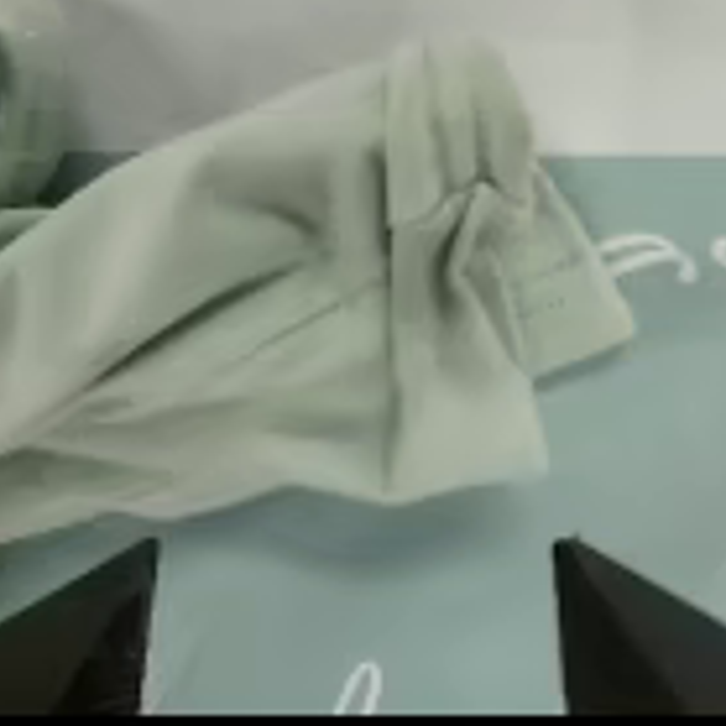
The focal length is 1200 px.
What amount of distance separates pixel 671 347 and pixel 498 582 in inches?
2.34

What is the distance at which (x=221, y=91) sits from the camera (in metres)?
0.236

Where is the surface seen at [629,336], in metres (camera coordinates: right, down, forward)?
(0.050, -0.005, 0.227)

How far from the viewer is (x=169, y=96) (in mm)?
238

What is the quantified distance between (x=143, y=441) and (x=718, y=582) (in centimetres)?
11.4

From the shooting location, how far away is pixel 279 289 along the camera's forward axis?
0.193 metres

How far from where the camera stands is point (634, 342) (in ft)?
0.746

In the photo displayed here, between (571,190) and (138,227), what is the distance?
3.34 inches

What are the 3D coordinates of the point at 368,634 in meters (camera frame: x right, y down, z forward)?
(0.001, 0.057, 0.254)

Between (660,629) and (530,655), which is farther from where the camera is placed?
(530,655)

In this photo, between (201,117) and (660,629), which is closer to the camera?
(660,629)

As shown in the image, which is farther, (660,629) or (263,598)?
(263,598)

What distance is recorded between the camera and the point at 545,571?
0.242 meters

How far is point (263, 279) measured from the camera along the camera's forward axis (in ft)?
0.630

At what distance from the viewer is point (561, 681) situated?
9.66 inches

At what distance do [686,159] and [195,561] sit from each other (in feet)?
0.430

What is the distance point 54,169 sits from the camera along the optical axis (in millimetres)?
233

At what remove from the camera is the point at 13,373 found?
0.197 m

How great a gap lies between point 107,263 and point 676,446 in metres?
0.113

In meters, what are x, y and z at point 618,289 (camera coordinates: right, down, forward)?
(0.048, -0.014, 0.226)

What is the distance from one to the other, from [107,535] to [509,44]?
13.4cm
